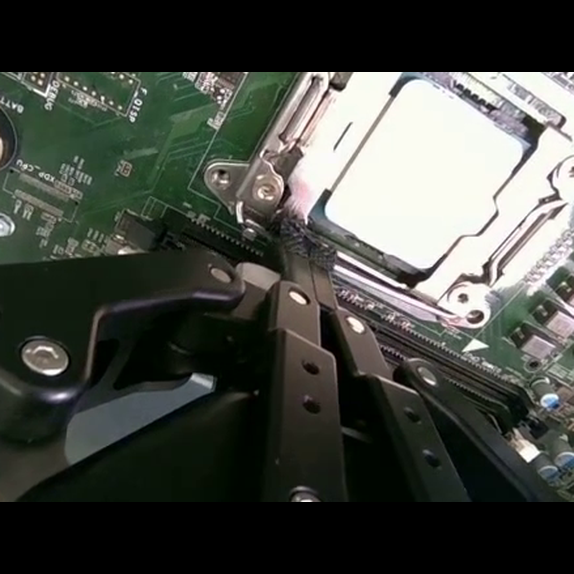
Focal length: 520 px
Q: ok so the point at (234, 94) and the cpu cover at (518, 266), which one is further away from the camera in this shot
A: cpu cover at (518, 266)
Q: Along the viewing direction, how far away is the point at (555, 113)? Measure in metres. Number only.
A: 0.142
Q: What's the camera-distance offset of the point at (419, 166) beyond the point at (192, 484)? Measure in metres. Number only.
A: 0.073
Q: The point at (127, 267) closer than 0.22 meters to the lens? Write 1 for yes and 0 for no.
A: 1
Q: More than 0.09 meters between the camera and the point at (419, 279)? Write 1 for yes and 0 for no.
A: 1
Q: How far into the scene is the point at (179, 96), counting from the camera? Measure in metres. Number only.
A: 0.137
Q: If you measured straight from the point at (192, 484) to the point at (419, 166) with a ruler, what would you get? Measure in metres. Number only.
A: 0.104
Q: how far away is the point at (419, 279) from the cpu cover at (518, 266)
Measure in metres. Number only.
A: 0.031
